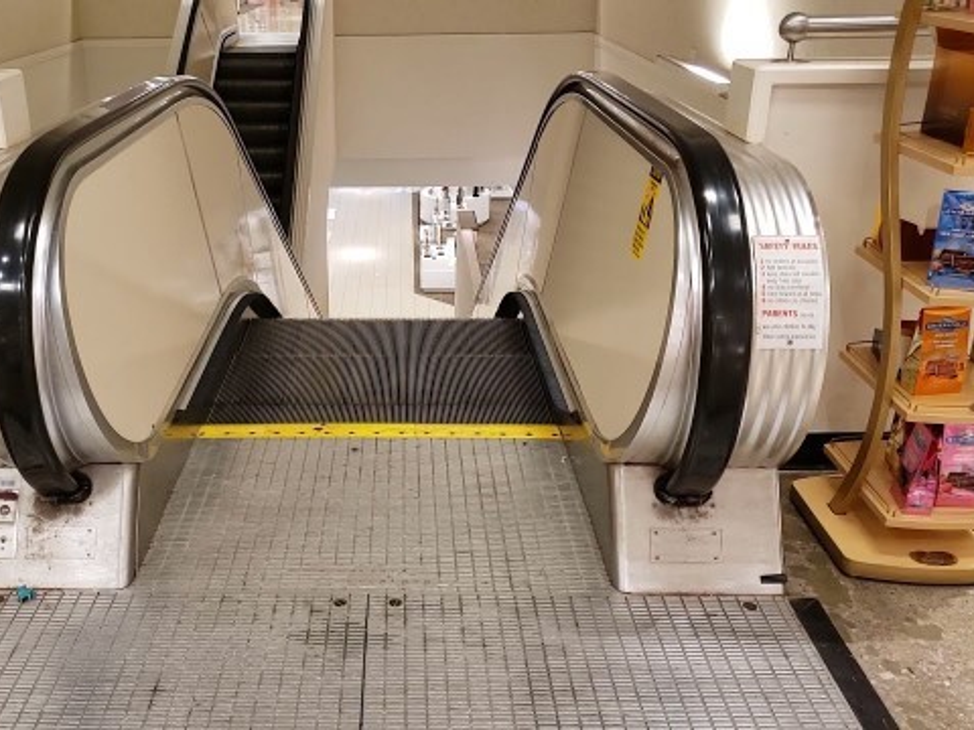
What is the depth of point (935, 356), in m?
2.71
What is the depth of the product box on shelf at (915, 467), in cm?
275.6
